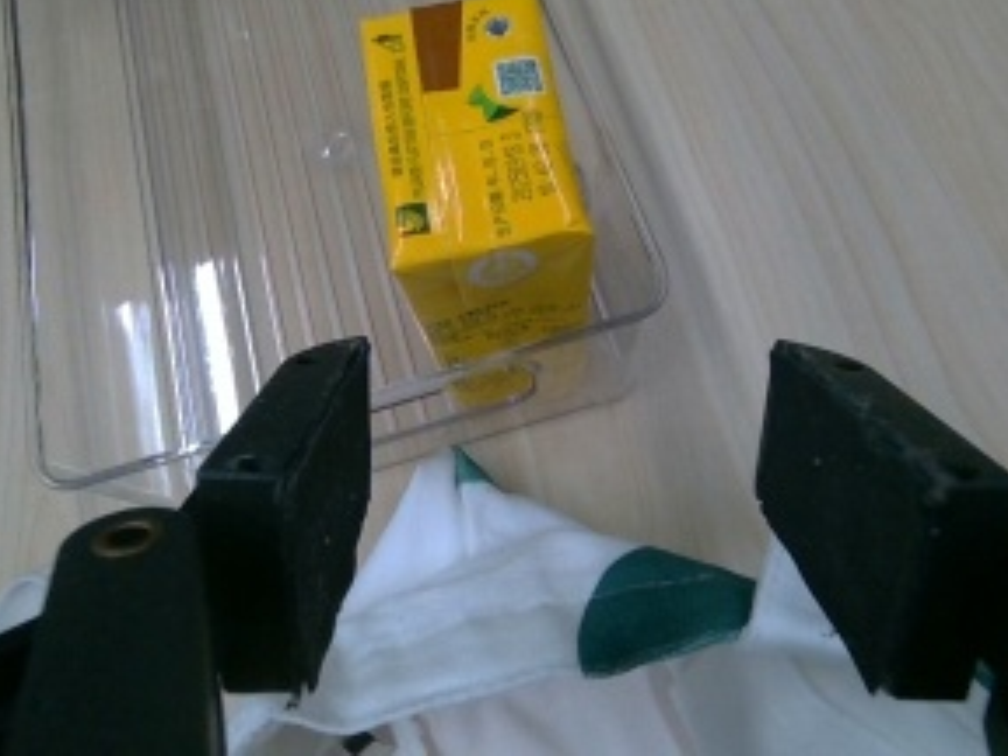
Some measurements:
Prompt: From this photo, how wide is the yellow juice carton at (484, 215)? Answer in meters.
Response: Around 0.037 m, I'd say.

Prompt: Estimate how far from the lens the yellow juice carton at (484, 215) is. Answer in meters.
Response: Roughly 0.148 m.

